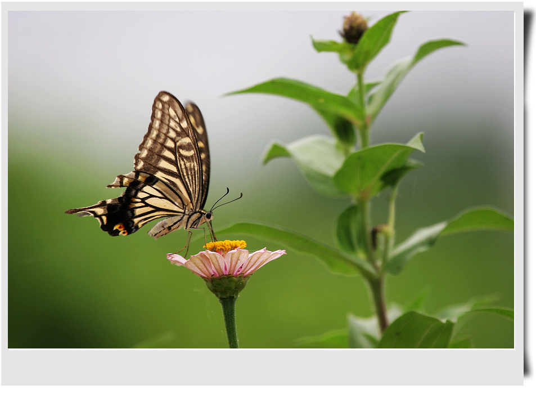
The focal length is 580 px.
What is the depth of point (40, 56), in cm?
26.8
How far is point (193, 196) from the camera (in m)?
0.22
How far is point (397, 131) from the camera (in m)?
0.26
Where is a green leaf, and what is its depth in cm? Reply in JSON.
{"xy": [301, 246], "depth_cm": 23.8}
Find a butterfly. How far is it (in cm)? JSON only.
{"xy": [163, 177], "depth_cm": 22.0}
